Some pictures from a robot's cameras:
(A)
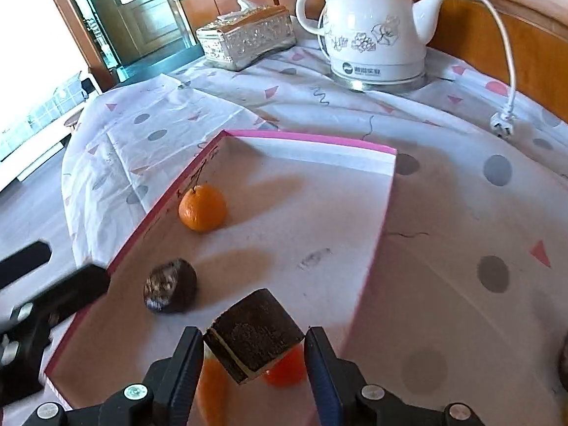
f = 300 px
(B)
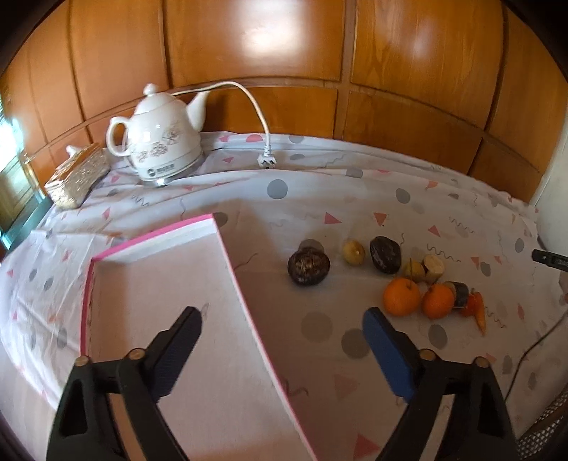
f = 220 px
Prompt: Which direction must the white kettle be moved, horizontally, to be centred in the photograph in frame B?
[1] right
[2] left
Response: [1]

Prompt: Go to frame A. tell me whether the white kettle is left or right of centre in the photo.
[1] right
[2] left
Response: [1]

